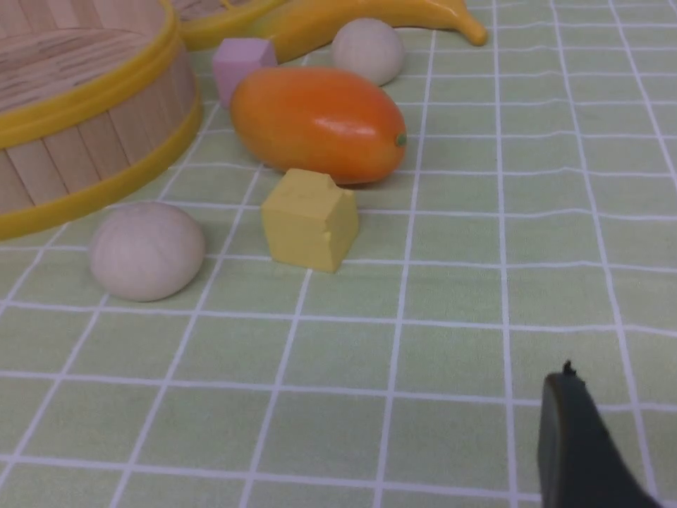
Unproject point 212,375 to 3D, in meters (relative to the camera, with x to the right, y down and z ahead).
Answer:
(-0.054, 0.053, 0.282)

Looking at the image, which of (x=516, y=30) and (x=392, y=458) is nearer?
(x=392, y=458)

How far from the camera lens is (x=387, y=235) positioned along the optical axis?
0.338 meters

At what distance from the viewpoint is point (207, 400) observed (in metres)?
0.272

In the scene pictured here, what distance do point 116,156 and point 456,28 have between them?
278mm

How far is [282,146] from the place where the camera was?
35.5 cm

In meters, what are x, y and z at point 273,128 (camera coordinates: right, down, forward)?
(-0.035, -0.068, 0.355)

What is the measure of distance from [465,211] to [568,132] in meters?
0.099

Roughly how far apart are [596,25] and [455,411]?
1.230ft

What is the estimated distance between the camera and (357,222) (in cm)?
33.3

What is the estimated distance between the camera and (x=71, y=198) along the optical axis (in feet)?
1.216

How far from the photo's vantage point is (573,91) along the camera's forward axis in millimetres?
424

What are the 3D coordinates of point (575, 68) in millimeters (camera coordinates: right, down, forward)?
(168, -131, 447)

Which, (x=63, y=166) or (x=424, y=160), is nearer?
(x=63, y=166)

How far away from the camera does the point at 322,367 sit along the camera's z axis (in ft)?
0.911

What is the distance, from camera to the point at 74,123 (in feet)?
1.146

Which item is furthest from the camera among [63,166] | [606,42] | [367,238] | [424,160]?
[606,42]

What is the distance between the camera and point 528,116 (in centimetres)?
40.7

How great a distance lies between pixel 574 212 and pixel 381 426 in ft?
0.536

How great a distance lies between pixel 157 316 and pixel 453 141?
20.5 centimetres

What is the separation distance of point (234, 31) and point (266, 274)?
284mm

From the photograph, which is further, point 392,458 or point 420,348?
point 420,348

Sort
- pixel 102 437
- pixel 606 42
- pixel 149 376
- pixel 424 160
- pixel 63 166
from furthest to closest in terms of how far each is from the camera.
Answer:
pixel 606 42 → pixel 424 160 → pixel 63 166 → pixel 149 376 → pixel 102 437
